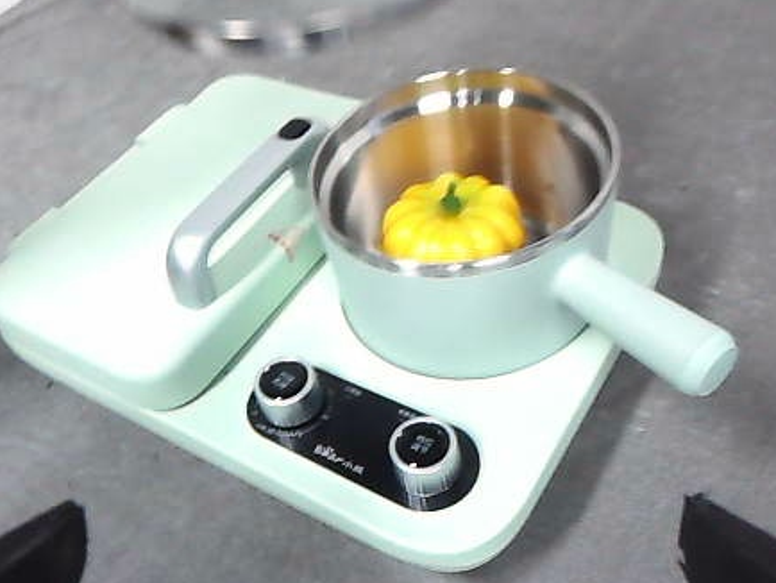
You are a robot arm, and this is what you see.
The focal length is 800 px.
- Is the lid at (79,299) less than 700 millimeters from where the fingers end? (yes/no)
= Yes.
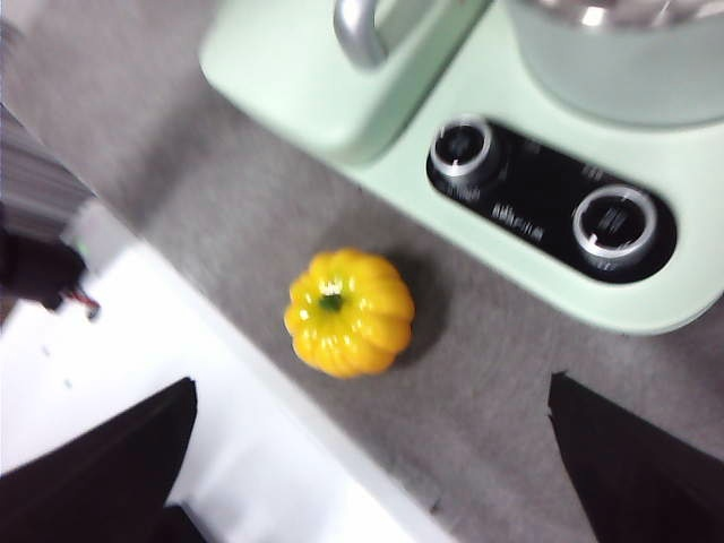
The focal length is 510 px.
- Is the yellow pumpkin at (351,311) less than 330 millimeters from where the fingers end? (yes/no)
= Yes.
